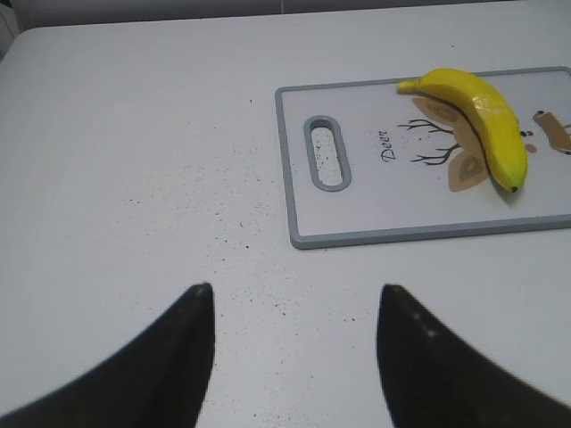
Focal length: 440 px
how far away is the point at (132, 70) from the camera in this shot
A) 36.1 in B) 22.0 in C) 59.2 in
B
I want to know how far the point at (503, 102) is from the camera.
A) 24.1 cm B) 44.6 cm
B
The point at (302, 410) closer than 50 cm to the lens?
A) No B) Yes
B
